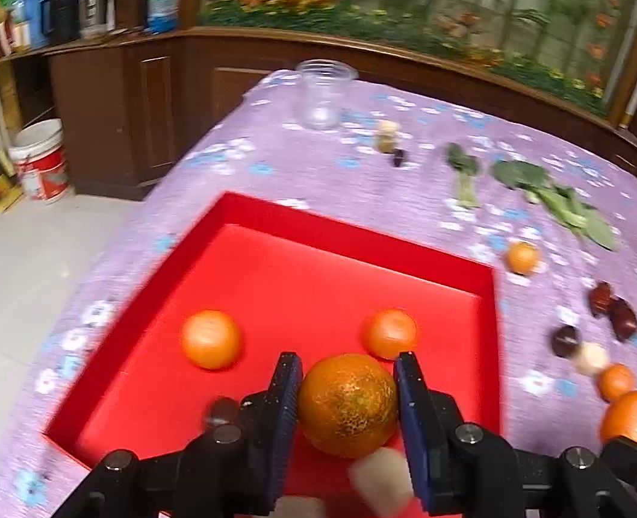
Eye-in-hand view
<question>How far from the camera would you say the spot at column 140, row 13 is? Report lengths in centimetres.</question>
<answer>109.9 cm.</answer>
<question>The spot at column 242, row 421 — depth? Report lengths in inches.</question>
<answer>3.4 in.</answer>
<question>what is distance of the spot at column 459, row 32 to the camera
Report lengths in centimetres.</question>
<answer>112.7 cm.</answer>
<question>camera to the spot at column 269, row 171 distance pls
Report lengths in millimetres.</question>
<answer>394 mm.</answer>
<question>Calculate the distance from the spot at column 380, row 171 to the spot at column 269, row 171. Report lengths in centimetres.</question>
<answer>13.0 cm.</answer>
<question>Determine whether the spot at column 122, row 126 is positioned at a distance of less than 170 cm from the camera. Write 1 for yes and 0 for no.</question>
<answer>1</answer>
